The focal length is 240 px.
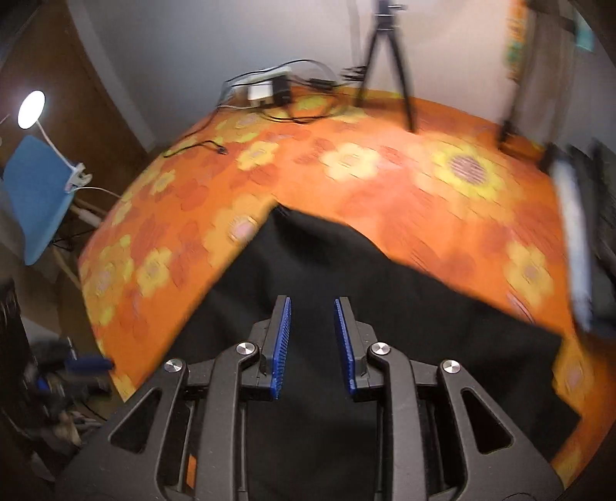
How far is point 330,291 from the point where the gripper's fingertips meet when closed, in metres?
0.055

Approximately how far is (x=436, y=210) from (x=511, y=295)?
121 millimetres

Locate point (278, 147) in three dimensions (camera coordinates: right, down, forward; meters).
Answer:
(-0.045, -0.149, 0.339)

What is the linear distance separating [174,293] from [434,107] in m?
0.493

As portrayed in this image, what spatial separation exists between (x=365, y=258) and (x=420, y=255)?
62 millimetres

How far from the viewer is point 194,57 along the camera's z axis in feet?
1.728

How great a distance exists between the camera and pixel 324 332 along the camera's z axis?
170 mm

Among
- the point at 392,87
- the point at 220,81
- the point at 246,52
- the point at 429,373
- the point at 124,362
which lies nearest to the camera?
the point at 429,373

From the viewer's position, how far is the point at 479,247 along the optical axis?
195 millimetres

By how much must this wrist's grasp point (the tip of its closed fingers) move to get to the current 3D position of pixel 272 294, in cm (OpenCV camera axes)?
(-3.1, 0.4, 6.5)

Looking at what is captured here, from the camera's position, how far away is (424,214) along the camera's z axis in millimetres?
227

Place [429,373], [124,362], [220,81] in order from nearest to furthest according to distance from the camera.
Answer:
[429,373], [124,362], [220,81]

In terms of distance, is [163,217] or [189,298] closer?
[189,298]

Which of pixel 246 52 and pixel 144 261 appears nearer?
pixel 144 261

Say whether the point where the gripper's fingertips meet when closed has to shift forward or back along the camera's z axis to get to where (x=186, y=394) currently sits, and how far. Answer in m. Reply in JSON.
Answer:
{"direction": "back", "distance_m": 0.069}

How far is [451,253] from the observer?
20.0 cm

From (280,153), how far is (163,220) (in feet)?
0.672

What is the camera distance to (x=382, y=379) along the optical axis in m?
0.066

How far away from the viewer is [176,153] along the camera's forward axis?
1.441 ft

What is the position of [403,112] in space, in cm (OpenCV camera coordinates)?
(15.9, -22.3, 33.3)

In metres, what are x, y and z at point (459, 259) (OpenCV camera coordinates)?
(0.144, 0.013, 0.195)

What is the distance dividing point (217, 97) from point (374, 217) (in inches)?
29.47

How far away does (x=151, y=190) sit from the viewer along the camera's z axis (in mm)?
384

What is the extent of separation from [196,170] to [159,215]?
0.102 metres

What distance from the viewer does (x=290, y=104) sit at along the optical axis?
0.417 metres

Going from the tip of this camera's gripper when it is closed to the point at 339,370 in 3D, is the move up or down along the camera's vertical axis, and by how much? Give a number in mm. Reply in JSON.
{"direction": "down", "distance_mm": 53}

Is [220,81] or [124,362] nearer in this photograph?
[124,362]
